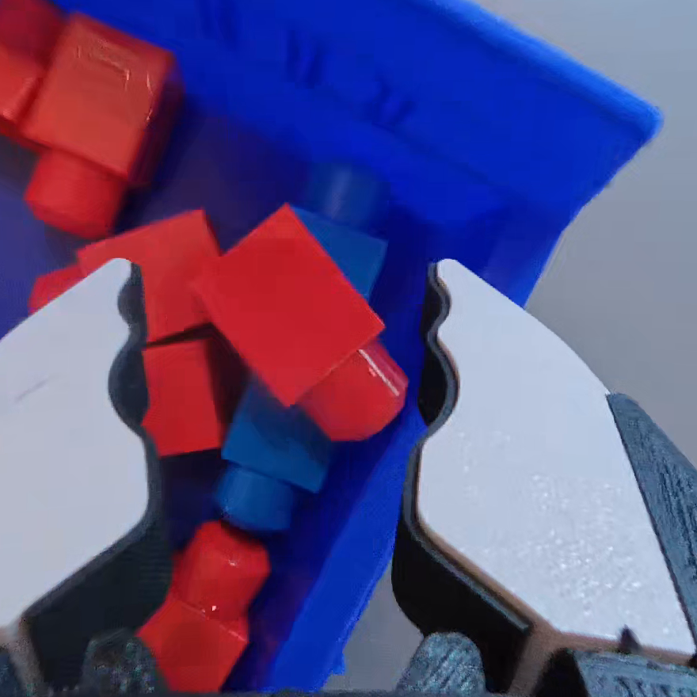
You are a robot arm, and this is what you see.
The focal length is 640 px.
What is the depth value of the red one-stud block at [287, 302]? -> 0.150 metres
If I'm looking through this camera, how far away is point [482, 146]? -> 0.153 metres
Camera-to-point [219, 492] range? -> 0.191 metres
Does the gap between the lens and point [458, 5] exceed 0.16 metres? Return a boolean. -> false
Can you tell how far point [494, 111] is from the camera? -> 0.137 metres
i need the depth for point [399, 203] -> 0.206 metres
Quick one: point [586, 539] or point [291, 177], which is farther out from the camera? -> point [291, 177]
